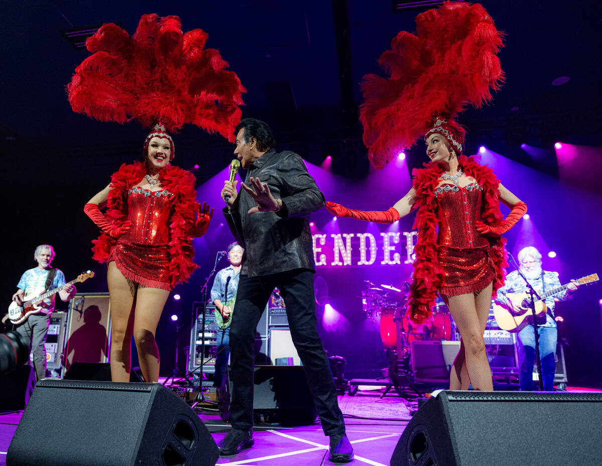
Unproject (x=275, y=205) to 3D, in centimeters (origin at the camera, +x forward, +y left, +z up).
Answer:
(201, 13, 14)

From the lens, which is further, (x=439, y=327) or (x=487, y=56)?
(x=439, y=327)

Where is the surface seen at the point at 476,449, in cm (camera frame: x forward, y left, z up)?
(110, -47, -58)

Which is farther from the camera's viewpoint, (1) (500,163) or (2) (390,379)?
(1) (500,163)

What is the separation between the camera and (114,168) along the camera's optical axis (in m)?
9.49

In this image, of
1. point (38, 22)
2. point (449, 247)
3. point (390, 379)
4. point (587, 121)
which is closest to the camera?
point (449, 247)

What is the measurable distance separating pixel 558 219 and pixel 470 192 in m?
6.83

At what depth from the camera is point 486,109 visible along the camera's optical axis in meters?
8.18

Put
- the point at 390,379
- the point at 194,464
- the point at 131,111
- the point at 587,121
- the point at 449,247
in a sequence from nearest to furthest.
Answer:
the point at 194,464 < the point at 449,247 < the point at 131,111 < the point at 390,379 < the point at 587,121

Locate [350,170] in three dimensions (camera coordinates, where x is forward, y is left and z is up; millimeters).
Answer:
(9180, -1099, 1389)

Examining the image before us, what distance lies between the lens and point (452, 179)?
2.68 m

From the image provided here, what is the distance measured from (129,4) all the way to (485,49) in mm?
4745

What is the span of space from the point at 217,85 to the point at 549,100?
7336mm

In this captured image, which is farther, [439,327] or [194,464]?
[439,327]

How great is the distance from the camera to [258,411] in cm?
305

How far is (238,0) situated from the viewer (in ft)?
17.4

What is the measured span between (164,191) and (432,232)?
176 centimetres

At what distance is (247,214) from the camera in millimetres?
2391

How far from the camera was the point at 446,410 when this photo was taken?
3.80 feet

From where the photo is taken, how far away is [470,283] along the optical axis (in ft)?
7.81

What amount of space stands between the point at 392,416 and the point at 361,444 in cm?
187

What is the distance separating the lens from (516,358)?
654cm

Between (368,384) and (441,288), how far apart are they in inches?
219
